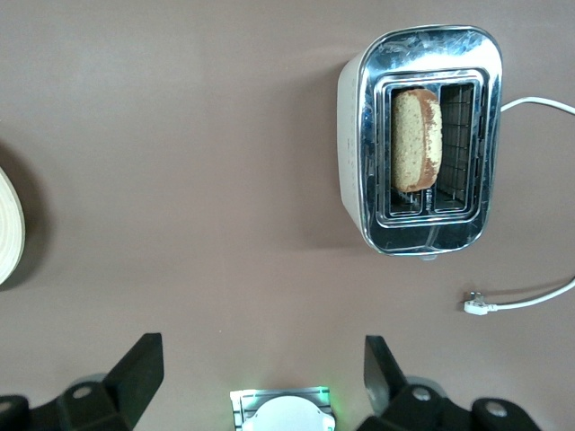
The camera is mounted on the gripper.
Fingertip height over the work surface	42 centimeters
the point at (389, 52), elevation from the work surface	18 centimeters
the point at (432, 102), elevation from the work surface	20 centimeters
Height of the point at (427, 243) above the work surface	18 centimeters
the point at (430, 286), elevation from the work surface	0 centimeters
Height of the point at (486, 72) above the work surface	18 centimeters
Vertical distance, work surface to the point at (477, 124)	18 centimeters
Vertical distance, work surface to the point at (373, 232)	18 centimeters
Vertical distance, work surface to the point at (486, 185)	18 centimeters
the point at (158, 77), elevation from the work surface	0 centimeters
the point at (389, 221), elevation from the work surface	18 centimeters
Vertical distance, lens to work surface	56 centimeters
